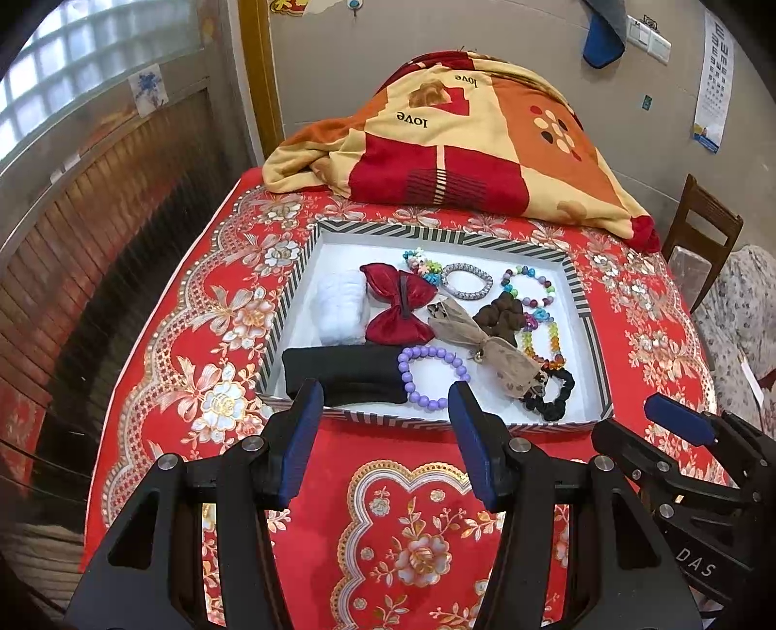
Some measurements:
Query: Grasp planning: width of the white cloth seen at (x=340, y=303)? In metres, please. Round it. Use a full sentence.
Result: The real-world width of the white cloth seen at (x=340, y=303) is close to 0.05 metres.
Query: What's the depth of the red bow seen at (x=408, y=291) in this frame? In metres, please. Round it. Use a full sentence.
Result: In camera coordinates, the red bow seen at (x=408, y=291) has a depth of 0.31 metres.
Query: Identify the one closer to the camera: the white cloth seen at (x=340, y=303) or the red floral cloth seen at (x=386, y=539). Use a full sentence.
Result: Between the white cloth seen at (x=340, y=303) and the red floral cloth seen at (x=386, y=539), the one closer to the camera is the red floral cloth.
